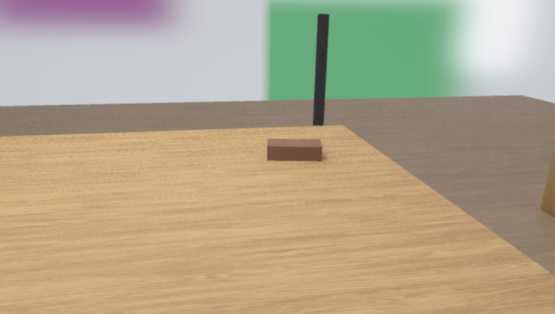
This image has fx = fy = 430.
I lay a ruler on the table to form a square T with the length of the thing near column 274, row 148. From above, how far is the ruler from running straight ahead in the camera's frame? about 0 deg
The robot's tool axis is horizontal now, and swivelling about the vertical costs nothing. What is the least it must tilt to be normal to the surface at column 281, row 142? about 89 deg
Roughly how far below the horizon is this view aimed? about 18 deg
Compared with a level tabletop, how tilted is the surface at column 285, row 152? about 90 deg
